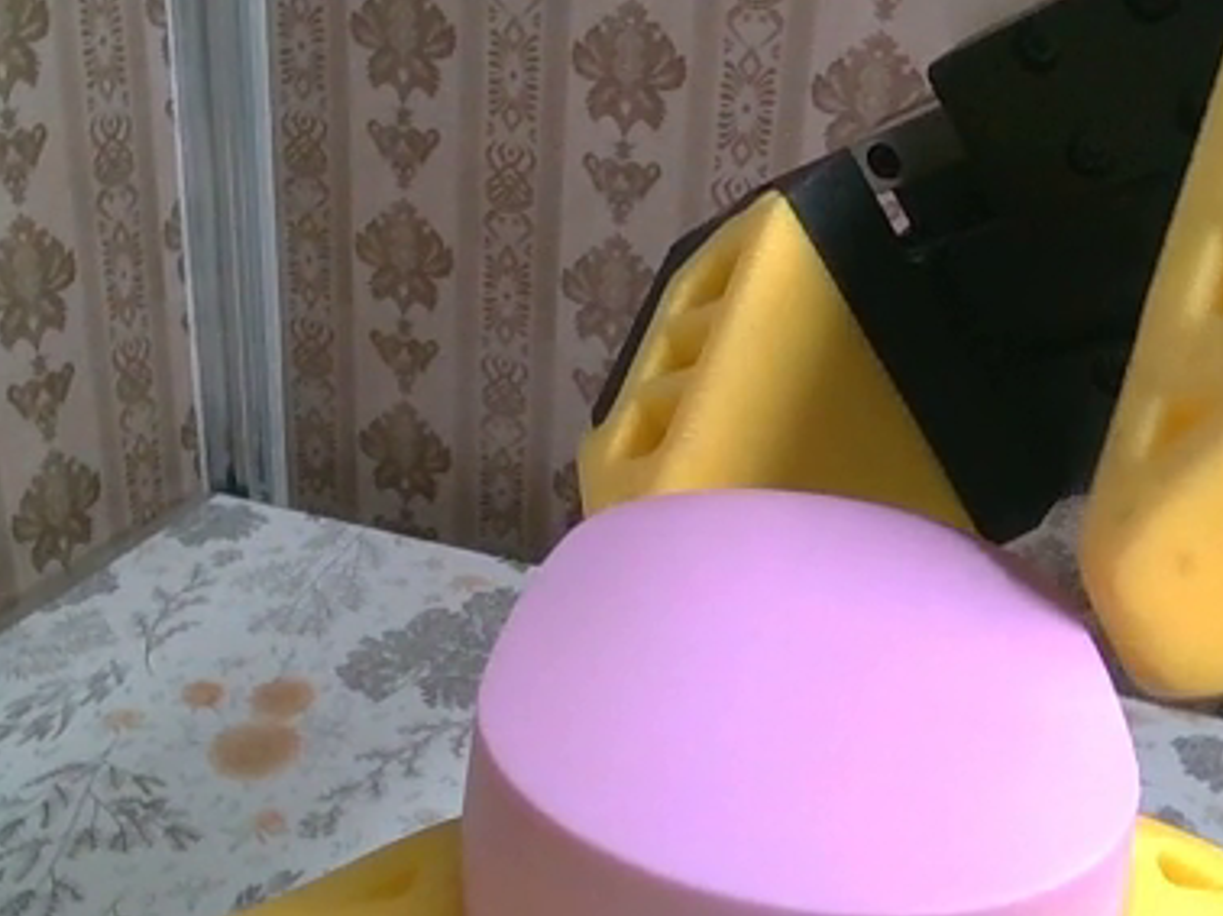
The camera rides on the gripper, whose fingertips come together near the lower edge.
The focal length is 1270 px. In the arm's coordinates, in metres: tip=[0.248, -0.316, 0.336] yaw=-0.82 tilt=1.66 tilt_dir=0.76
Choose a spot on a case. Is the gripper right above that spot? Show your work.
Case: at (797, 817)
Where the gripper would land: (782, 887)
Error right in the image ≈ -0.001 m
Error up in the image ≈ -0.018 m (as if seen from straight overhead; perspective puts the point's pixel above the landing spot)
Image right, in the arm's axes = (cos(yaw), sin(yaw)) = (cos(-0.82), sin(-0.82)) = (0.682, -0.731)
Image up, in the arm's axes = (-sin(yaw), cos(yaw)) = (0.731, 0.682)
Move = error right · image right + error up · image up = -0.001 · (0.682, -0.731) + (-0.018) · (0.731, 0.682) = (-0.014, -0.012) m
Goal = tip + move = (0.248, -0.316) + (-0.014, -0.012) = (0.234, -0.328) m
Length of the move = √((-0.014)² + (-0.012)²) = 0.018 m
Lined up (within 0.02 m)? 0.018 < 0.02, so yes
